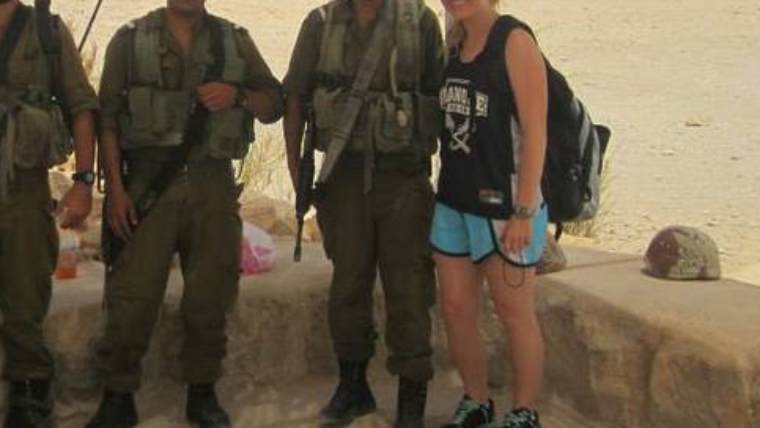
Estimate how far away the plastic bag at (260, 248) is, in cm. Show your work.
Edge pixels: (249, 222), (247, 275)
Real span ≈ 22.0 cm
Span in the image = √((249 - 247)² + (275 - 222)²) = 53 px
Focal length ≈ 1160 px
Depth = focal length · real span / span in the image = 1160 · 22.0 / 53 = 481.5 cm
